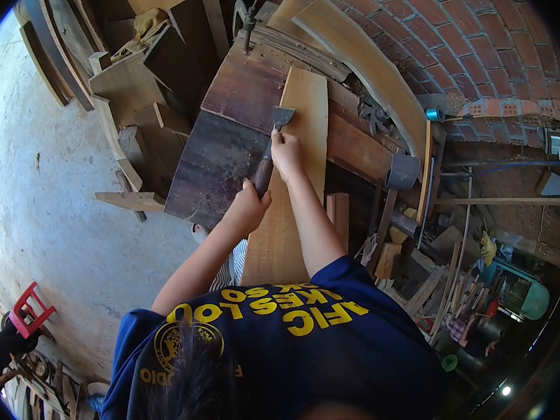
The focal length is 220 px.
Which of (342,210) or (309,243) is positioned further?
(342,210)

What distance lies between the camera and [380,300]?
11.02 inches

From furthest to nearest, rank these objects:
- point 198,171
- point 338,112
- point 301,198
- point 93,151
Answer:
point 93,151 → point 338,112 → point 198,171 → point 301,198

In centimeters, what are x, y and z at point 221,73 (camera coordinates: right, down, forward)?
(-13.7, -33.0, 43.1)

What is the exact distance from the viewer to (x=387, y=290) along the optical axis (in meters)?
1.641

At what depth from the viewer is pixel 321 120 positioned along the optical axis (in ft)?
1.657

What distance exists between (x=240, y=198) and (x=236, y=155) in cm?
15.7

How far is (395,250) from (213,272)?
0.607m

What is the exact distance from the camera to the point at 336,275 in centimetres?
35.7

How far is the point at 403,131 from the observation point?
0.534 meters

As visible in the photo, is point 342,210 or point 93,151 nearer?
point 342,210

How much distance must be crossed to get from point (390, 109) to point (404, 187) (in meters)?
0.253

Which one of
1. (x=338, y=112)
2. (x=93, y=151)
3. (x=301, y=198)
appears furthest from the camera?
(x=93, y=151)

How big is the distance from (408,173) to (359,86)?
0.305 m

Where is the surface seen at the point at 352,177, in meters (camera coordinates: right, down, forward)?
(0.227, -0.103, 0.646)

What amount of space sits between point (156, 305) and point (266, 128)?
1.460 ft

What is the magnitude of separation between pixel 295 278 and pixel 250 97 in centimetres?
51.3

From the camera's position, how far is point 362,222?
2.179 feet

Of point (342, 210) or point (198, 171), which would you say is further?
point (342, 210)

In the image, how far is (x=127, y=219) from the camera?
1095mm

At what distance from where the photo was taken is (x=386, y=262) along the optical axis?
672 mm

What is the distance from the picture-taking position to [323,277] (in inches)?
14.44

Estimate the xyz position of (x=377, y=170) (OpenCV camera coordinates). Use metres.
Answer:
(0.301, -0.120, 0.607)
